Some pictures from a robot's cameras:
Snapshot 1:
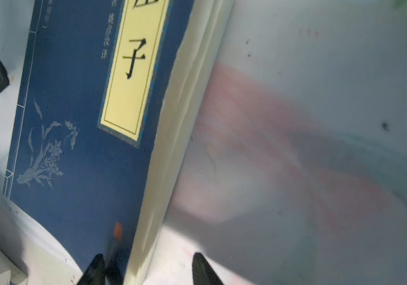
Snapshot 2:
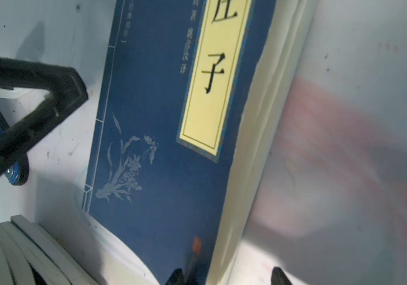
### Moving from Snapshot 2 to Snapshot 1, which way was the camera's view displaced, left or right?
right

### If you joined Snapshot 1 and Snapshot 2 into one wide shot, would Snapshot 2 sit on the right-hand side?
no

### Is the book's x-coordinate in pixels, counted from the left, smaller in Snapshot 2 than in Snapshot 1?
no

